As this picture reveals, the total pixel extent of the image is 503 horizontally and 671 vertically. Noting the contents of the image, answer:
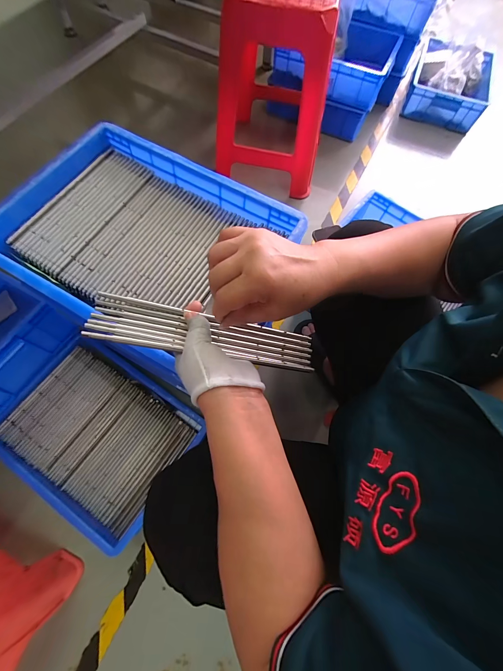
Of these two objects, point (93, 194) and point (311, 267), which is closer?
point (311, 267)

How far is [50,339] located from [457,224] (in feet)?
2.509

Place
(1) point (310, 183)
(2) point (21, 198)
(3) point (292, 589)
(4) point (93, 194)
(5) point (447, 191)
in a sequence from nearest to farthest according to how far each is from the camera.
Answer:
(3) point (292, 589), (2) point (21, 198), (4) point (93, 194), (1) point (310, 183), (5) point (447, 191)

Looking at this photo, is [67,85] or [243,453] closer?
[243,453]

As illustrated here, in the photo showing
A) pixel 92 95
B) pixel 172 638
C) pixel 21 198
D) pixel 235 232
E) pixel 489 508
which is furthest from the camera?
pixel 92 95

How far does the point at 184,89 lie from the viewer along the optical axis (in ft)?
4.305

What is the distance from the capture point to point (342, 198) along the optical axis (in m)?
0.994

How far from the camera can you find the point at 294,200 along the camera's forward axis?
0.992 meters

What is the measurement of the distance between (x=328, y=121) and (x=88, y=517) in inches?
57.73

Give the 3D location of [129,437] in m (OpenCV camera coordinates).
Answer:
(-0.282, 0.238, 0.601)

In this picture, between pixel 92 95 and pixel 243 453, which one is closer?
pixel 243 453

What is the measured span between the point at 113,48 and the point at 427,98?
4.020 ft

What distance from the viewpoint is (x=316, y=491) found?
31.6 cm

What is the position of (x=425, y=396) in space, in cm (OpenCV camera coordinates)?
(12.6, 4.5, 19.3)

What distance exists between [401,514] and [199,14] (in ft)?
5.993

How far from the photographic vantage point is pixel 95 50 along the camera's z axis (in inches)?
41.09

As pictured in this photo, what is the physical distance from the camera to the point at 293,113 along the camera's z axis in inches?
44.24

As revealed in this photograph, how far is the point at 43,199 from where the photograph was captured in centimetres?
43.3

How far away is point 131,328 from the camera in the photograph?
11.17 inches

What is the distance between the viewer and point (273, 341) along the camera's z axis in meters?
0.330

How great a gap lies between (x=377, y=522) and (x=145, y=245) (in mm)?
458

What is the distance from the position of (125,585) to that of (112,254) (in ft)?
2.251

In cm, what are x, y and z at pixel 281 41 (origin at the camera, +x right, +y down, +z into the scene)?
(7.1, -70.4, 67.4)
